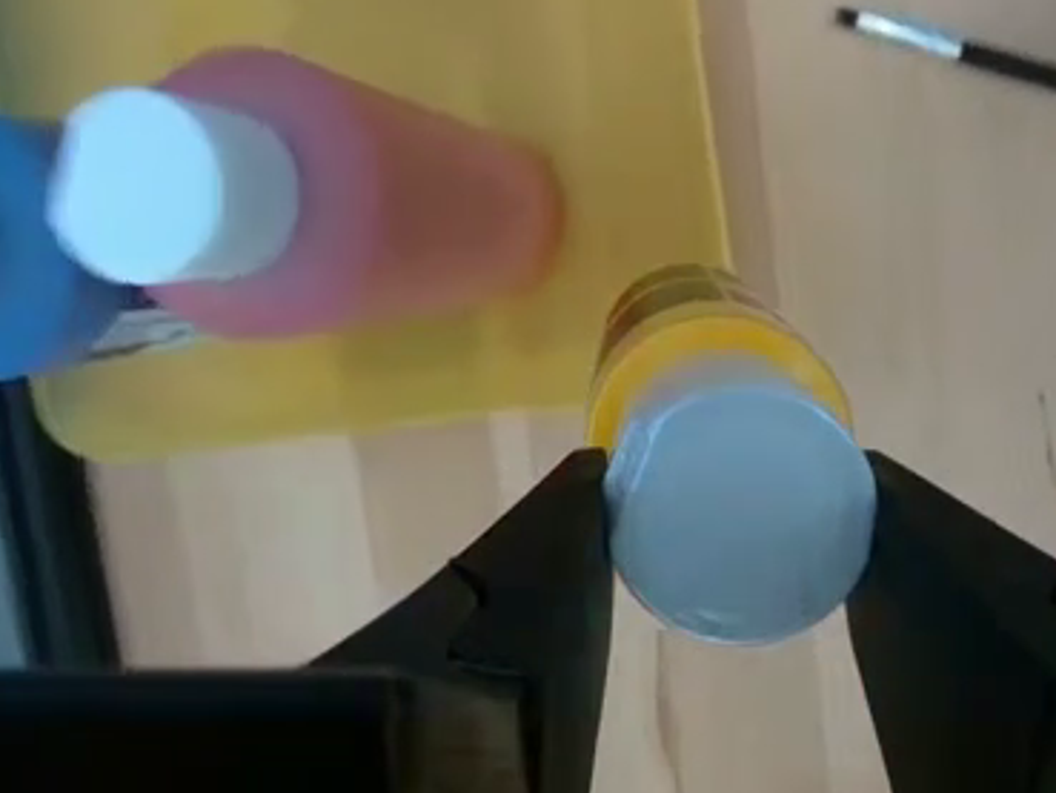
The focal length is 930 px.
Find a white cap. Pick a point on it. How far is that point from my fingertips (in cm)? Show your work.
Where the fingertips would meet: pixel (724, 491), depth ~ 11.0 cm
White cap: pixel (176, 178), depth ~ 12.7 cm
Forward = object depth - fingertip depth = 12.7 - 11.0 = 1.7 cm
Right of the fingertips ~ -7.4 cm
Down from the fingertips ~ -4.0 cm
Total distance = sqrt(forward**2 + right**2 + down**2) = sqrt(1.7**2 + (-7.4)**2 + (-4.0)**2) = 8.6 cm
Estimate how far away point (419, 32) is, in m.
0.29
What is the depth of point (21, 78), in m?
0.31
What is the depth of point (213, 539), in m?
0.31
